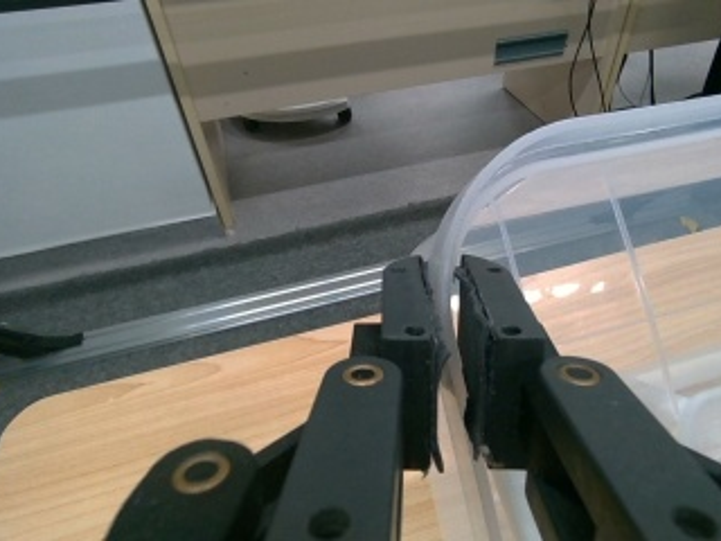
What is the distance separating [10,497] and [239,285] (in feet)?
3.26

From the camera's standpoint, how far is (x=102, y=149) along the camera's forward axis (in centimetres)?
116.4

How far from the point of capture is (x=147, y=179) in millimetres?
1242

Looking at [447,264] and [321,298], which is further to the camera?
[321,298]

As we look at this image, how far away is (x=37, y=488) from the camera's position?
284 mm

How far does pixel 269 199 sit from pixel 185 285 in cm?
38.7

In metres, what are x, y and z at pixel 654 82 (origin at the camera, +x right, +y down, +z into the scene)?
(1.016, -0.651, 1.612)

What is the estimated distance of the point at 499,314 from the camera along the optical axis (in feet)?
0.27

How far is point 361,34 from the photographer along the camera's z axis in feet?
3.84

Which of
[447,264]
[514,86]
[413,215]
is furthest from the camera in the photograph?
[514,86]

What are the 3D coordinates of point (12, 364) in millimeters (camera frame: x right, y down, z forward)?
(-756, 204, 1112)

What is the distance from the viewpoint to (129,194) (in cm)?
125.7

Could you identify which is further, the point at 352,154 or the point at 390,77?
the point at 352,154

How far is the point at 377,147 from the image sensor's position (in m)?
1.70

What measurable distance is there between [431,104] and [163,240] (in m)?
1.13

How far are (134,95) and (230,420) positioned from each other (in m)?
1.02

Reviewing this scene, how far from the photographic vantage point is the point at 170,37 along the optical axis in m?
1.06
